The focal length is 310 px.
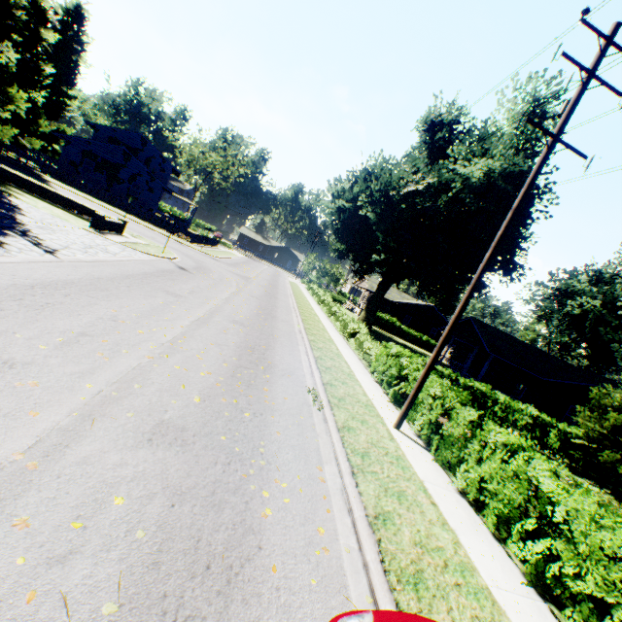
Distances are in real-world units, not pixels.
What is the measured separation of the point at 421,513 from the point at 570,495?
2.50m

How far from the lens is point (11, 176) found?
59.6 ft

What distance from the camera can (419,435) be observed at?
9492mm

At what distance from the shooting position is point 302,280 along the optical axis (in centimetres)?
6619

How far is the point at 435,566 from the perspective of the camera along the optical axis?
14.9 feet

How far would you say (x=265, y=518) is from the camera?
4086 mm

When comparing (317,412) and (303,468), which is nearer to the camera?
(303,468)

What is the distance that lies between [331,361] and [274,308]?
7739mm

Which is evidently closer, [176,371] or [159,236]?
[176,371]

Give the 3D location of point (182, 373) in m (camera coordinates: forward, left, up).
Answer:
(6.64, 2.75, -1.34)

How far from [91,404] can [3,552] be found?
2.23 meters

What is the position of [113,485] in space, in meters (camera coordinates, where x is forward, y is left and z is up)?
(3.54, 2.25, -1.99)

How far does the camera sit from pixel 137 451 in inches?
163

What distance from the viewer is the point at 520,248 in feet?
110

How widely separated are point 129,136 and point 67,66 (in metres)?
19.0

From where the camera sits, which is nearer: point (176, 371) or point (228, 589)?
point (228, 589)

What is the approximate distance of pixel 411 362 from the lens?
12227 mm

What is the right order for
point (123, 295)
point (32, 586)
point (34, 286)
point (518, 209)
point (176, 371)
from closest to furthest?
point (32, 586) < point (176, 371) < point (34, 286) < point (518, 209) < point (123, 295)

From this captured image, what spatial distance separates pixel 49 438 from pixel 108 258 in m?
11.0

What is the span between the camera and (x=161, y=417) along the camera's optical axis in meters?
5.02

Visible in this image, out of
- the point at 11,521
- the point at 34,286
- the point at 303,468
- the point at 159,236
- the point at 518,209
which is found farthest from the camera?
the point at 159,236

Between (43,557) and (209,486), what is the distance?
1790mm

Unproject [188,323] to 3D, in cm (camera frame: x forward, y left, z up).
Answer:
(980, 388, -38)
